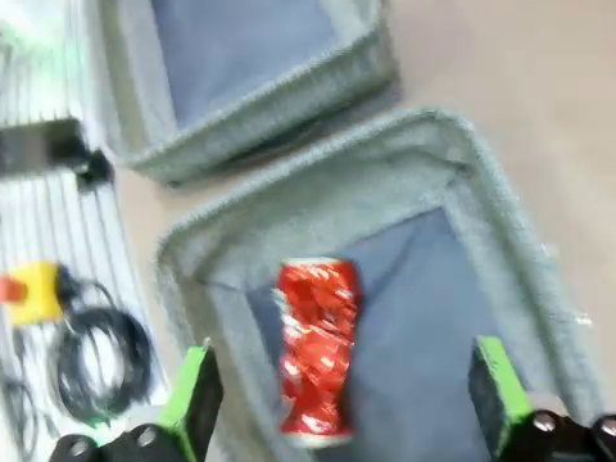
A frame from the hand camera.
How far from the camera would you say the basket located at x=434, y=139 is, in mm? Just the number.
282
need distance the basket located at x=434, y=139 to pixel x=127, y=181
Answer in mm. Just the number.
281
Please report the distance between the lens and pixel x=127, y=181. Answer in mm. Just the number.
413
